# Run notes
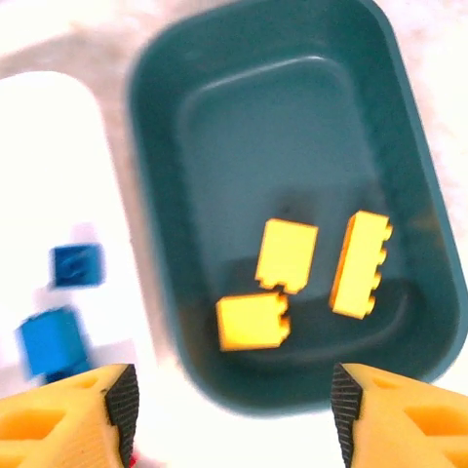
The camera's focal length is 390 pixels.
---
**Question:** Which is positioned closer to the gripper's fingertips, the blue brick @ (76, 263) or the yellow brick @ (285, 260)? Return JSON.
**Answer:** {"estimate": "yellow brick"}

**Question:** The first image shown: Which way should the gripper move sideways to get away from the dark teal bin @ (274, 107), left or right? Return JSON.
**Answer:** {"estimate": "left"}

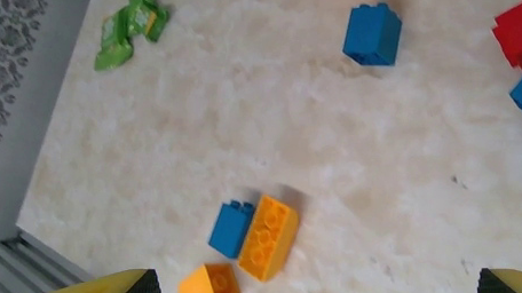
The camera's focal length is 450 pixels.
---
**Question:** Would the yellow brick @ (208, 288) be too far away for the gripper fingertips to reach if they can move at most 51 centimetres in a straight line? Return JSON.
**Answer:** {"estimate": false}

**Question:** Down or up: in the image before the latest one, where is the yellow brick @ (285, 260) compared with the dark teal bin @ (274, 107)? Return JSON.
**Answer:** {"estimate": "down"}

